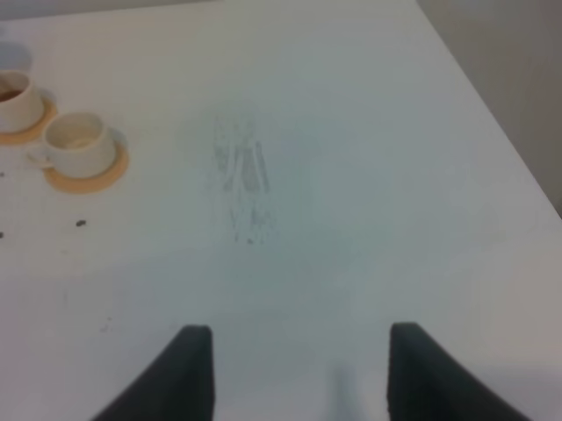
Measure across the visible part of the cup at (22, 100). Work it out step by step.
Physical span ≈ 5.8 cm
Opposite edges: (22, 72), (22, 131)
Span in pixels = 131 - 72 = 59 px
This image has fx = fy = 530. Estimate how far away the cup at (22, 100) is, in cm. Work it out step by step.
Depth = focal length * physical span / span in pixels = 530 * 5.8 / 59 = 52.1 cm
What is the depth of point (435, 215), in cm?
45.9
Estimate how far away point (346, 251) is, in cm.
43.5
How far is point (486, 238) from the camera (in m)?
0.444
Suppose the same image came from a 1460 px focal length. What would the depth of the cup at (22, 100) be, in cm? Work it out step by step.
Depth = focal length * physical span / span in pixels = 1460 * 5.8 / 59 = 143.5 cm
